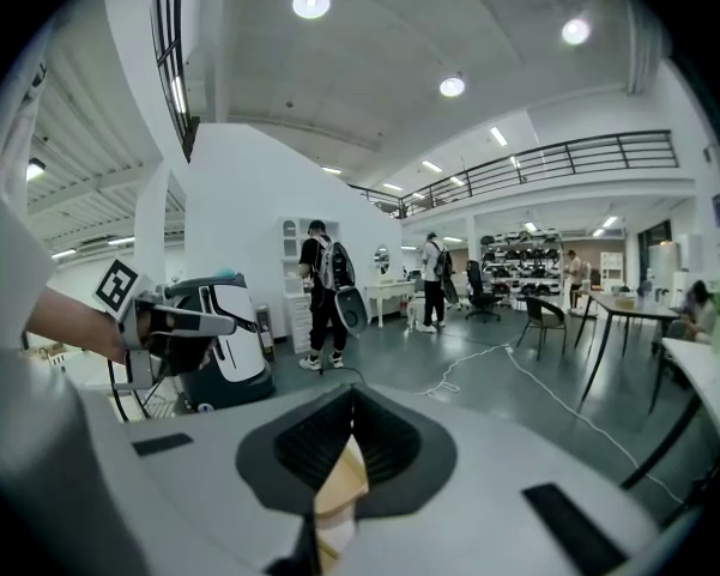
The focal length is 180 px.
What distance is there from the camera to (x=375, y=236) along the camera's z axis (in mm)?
3425

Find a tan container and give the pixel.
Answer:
(339,492)

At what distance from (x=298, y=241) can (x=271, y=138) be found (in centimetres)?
186.9

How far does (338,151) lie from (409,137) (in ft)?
8.329

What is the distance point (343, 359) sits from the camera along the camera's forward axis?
2006 millimetres

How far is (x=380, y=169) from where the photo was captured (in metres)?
6.397

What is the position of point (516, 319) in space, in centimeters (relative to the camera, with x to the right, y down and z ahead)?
(297.3, 56.4, 279.4)

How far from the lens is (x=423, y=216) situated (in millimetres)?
5068

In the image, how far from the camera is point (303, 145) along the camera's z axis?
5.179 metres

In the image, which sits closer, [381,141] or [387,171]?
[381,141]

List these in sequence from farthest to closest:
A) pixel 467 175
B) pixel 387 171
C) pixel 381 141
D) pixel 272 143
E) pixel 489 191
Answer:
pixel 387 171, pixel 381 141, pixel 467 175, pixel 489 191, pixel 272 143

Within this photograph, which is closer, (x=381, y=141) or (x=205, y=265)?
(x=205, y=265)

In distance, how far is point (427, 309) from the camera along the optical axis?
2.797 meters

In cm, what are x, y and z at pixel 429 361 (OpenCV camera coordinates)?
(76.9, 80.0, 184.3)

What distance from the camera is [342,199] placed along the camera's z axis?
2999mm

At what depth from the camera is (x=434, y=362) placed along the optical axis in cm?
180.8

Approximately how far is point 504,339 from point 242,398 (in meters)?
3.094

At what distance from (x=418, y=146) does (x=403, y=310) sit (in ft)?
16.954
